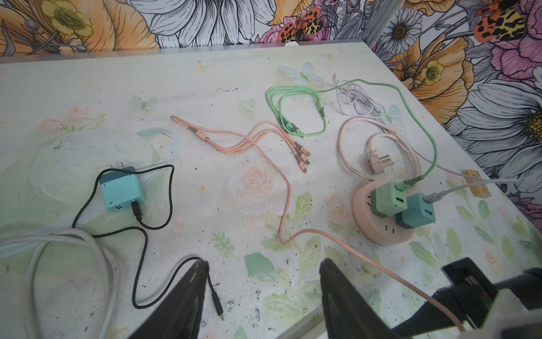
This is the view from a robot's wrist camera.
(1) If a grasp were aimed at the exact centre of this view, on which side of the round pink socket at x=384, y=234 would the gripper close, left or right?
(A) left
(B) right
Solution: A
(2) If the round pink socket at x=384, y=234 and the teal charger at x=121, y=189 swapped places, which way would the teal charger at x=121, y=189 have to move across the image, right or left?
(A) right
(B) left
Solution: A
